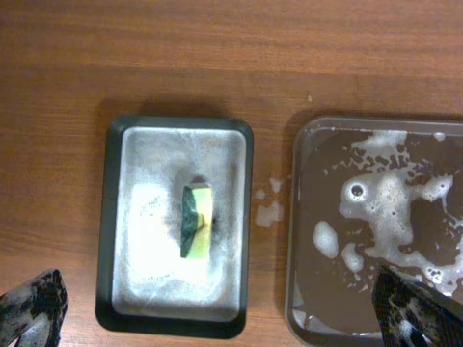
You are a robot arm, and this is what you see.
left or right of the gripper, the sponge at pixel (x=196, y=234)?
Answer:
left
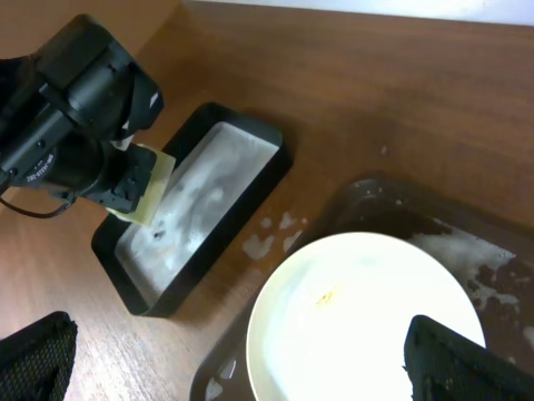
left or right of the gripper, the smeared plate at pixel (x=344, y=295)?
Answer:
right
